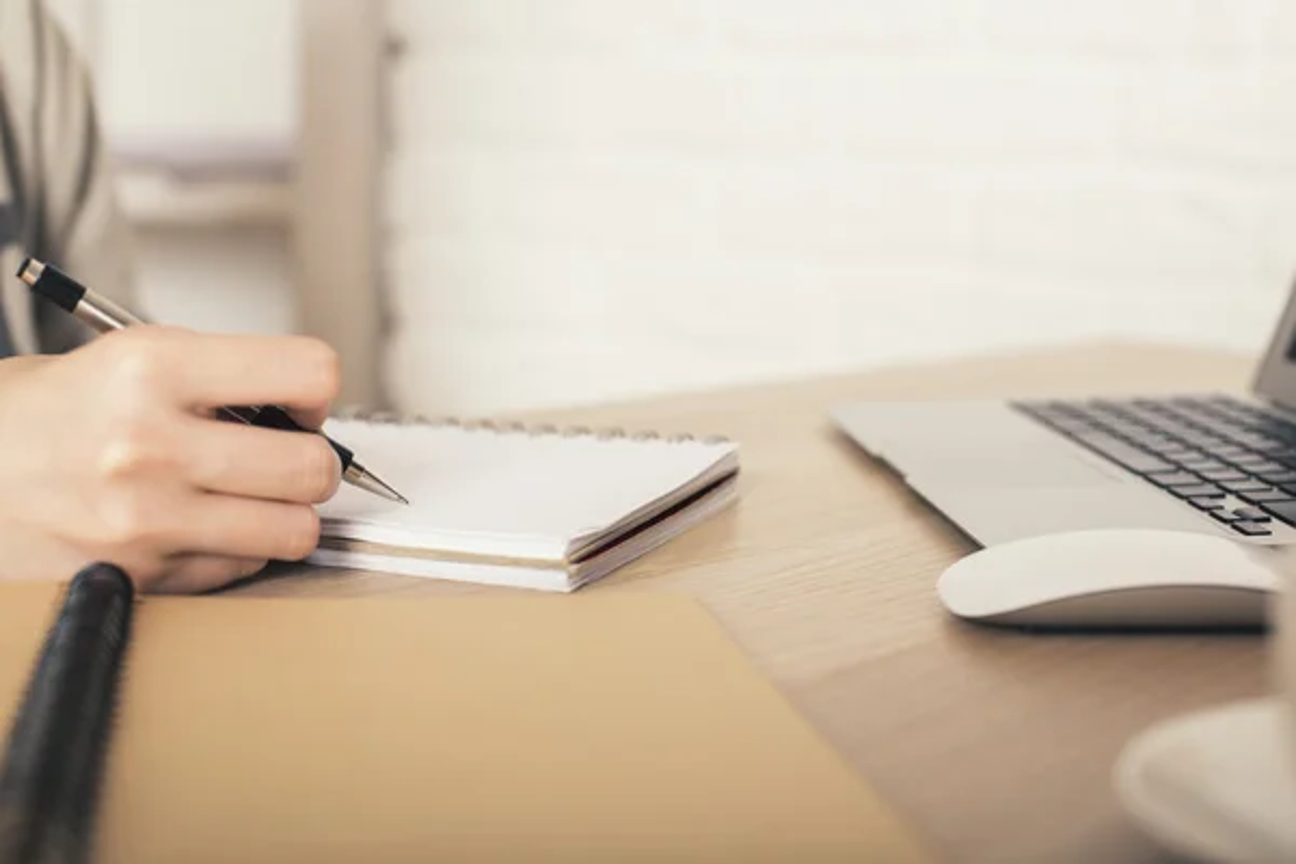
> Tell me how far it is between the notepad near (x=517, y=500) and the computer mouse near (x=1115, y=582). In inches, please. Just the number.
7.8
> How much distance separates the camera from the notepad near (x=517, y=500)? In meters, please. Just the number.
0.761
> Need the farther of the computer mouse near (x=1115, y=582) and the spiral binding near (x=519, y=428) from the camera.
spiral binding
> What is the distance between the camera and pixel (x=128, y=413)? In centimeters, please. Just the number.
69.8
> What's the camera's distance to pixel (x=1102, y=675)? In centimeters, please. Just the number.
65.3
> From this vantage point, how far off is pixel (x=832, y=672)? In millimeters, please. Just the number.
654
